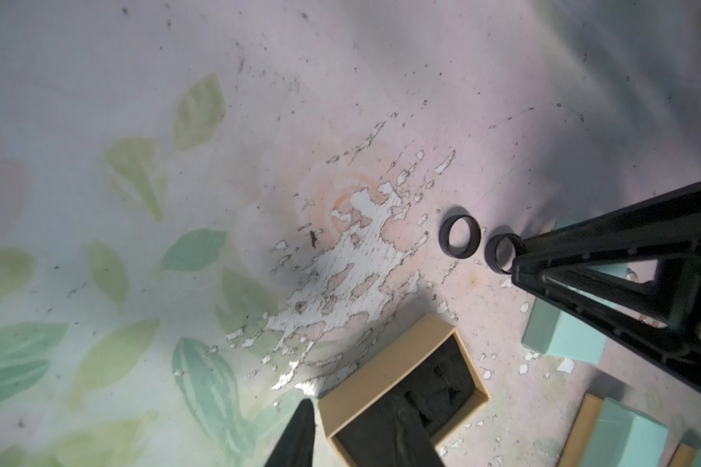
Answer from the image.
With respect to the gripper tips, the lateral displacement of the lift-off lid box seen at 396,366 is 2.1 centimeters to the right.
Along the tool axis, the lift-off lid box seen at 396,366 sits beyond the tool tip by 2.7 centimeters.
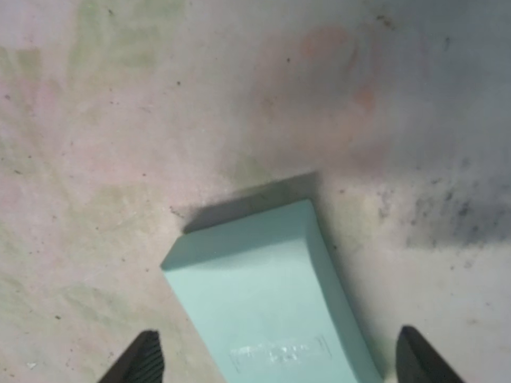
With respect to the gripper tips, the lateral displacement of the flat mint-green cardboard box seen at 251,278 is 0.6 centimeters to the left.
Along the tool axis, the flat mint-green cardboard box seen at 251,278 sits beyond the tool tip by 1.7 centimeters.
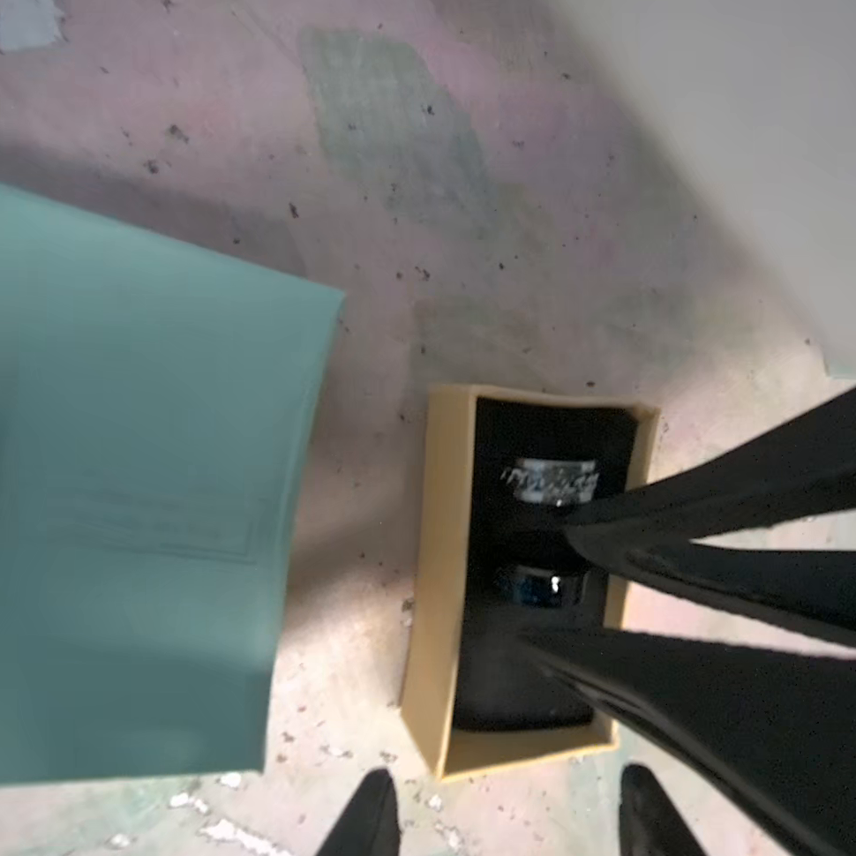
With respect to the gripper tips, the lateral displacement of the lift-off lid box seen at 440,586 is 1.5 centimeters to the left.
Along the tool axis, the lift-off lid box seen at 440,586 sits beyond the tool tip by 3.9 centimeters.
